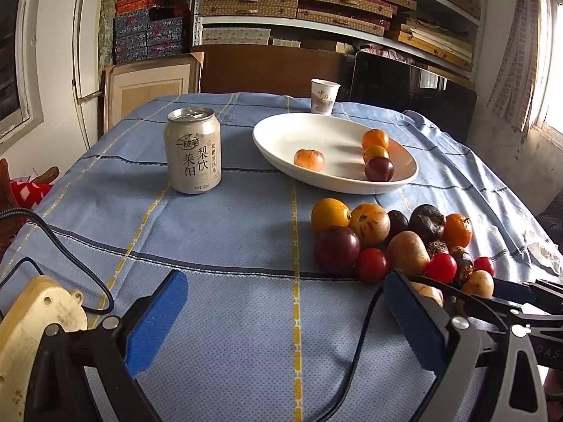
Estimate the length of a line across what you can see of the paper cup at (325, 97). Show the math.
Real size ≈ 5.8 cm
Opposite edges: (311, 95), (335, 99)
Size in pixels = sqrt((335 - 311)^2 + (99 - 95)^2) = 24 px
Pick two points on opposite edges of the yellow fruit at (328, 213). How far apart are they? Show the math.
Real size ≈ 3.7 cm
Opposite edges: (310, 217), (349, 209)
Size in pixels = sqrt((349 - 310)^2 + (217 - 209)^2) = 40 px
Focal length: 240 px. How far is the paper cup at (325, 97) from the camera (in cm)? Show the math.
Distance from the camera = focal length * real size / size in pixels = 240 * 5.8 / 24 = 58.0 cm
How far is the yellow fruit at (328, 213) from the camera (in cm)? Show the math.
Distance from the camera = focal length * real size / size in pixels = 240 * 3.7 / 40 = 22.2 cm
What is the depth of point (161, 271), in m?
0.183
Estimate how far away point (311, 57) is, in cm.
118.4
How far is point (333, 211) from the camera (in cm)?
22.1
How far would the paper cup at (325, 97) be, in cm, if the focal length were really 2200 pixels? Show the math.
Distance from the camera = focal length * real size / size in pixels = 2200 * 5.8 / 24 = 531.7 cm
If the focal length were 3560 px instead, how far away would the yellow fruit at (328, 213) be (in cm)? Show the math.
Distance from the camera = focal length * real size / size in pixels = 3560 * 3.7 / 40 = 329.3 cm
